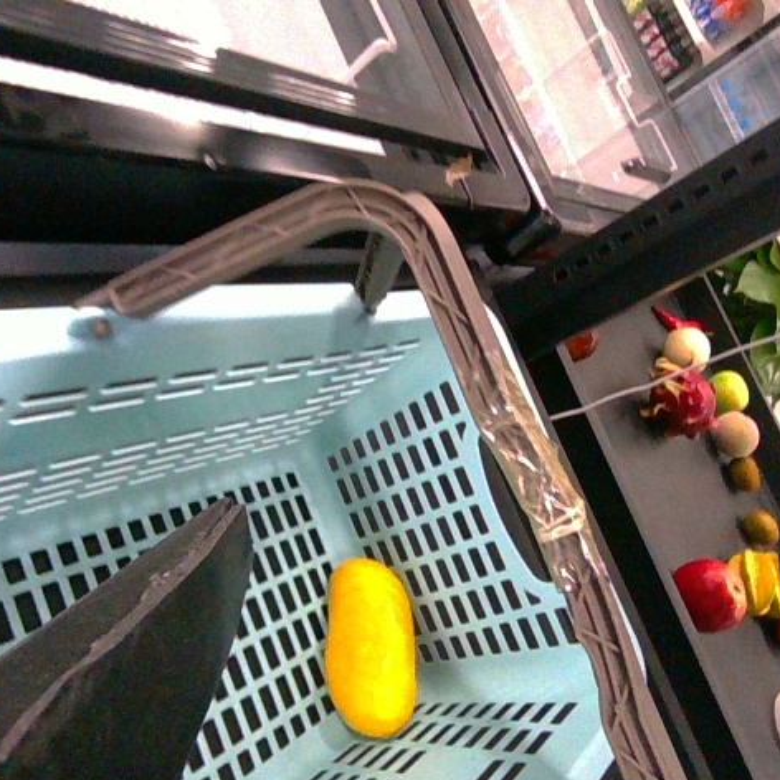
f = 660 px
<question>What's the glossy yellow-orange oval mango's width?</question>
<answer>5.8 cm</answer>
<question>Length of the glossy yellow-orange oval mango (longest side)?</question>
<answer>11.5 cm</answer>
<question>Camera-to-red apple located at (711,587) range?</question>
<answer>85.0 cm</answer>
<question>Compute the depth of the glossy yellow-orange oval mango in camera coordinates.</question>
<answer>43.0 cm</answer>
